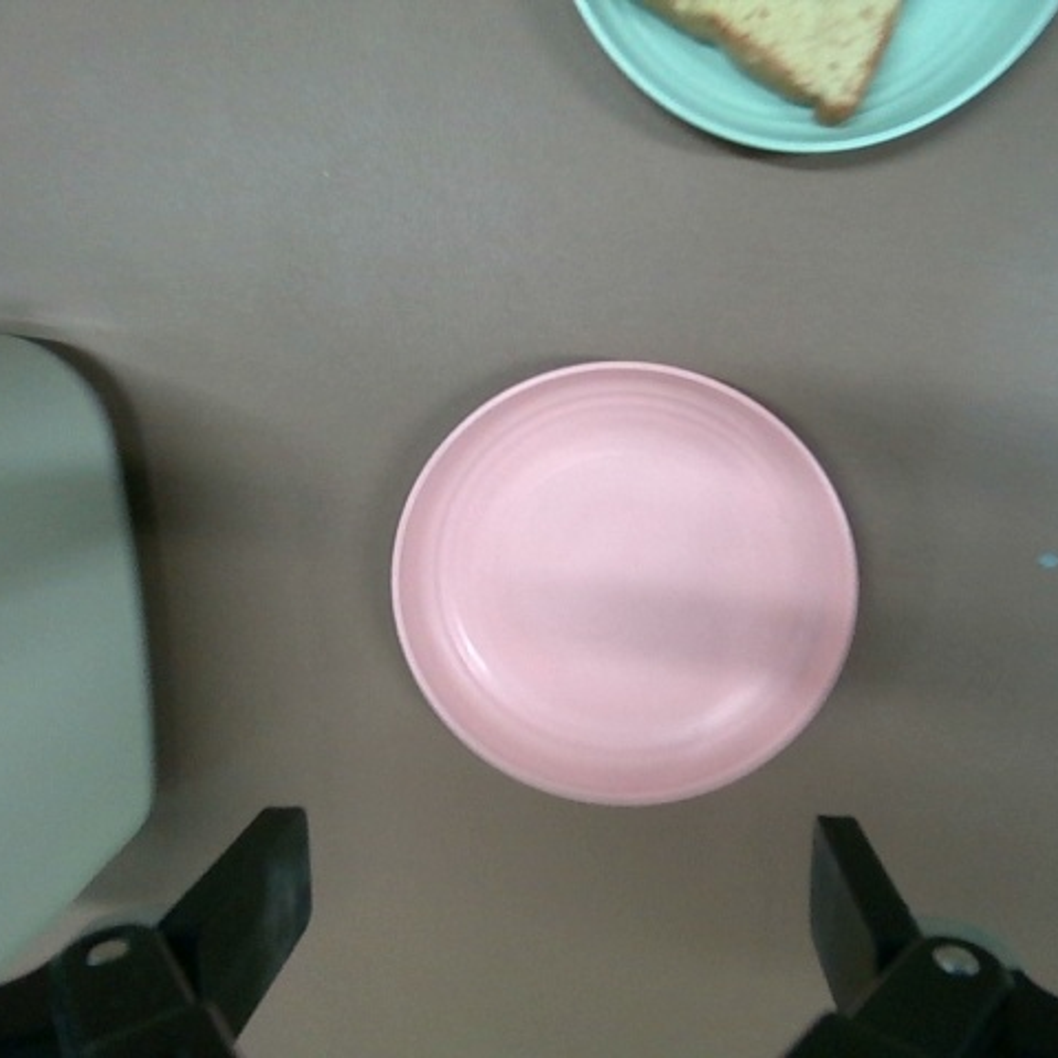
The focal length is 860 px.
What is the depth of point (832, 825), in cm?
14.3
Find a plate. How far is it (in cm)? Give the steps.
Position in the image: (624, 567)
Endpoints: (393, 583), (856, 583)
Apparent span = 856 - 393 = 463 px
Actual span ≈ 20.2 cm
Distance from the camera = focal length · actual span / apparent span = 860 · 20.2 / 463 = 37.5 cm
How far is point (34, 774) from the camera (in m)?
0.318
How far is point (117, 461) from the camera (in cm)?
38.1
